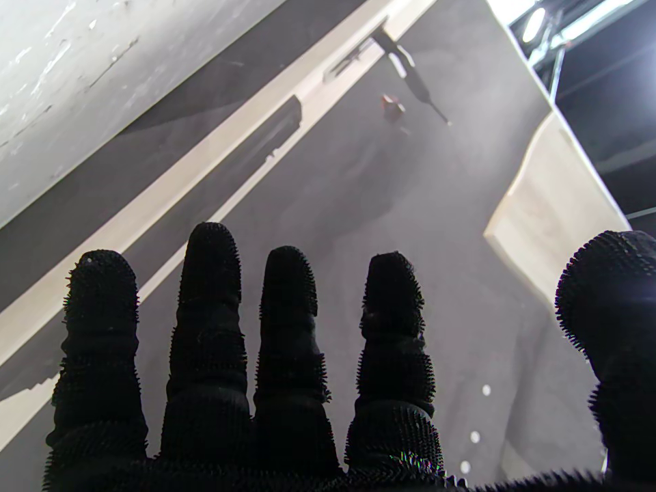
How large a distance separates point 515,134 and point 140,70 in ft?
2.917

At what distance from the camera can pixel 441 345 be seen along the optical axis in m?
0.722

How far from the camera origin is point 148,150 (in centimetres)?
49.2

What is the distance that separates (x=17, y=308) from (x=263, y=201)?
1.128ft

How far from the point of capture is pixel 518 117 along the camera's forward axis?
0.999 meters

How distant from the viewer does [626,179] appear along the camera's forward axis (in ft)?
10.130

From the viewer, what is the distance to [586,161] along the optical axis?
1.177 m

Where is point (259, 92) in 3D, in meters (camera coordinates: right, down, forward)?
(-0.115, -0.254, 0.611)

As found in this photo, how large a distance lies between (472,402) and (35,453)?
696 mm

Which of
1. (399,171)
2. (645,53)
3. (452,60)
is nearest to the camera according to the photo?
(399,171)

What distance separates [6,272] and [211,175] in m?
0.279

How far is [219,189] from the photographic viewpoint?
542 mm

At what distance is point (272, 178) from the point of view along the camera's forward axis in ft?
1.958

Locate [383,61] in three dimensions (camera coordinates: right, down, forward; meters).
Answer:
(0.109, -0.375, 0.777)

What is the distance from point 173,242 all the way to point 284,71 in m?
0.363

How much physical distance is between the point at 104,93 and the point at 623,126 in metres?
3.721

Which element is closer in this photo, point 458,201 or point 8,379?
point 8,379

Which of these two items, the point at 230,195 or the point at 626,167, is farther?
the point at 626,167

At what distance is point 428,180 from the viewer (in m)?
0.787

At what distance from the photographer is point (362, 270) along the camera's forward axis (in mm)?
660

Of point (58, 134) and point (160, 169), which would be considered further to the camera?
point (160, 169)

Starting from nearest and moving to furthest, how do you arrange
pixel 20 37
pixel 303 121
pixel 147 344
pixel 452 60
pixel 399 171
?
pixel 20 37, pixel 147 344, pixel 303 121, pixel 399 171, pixel 452 60

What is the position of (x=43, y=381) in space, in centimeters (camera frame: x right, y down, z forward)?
(-30.6, 14.6, 36.7)
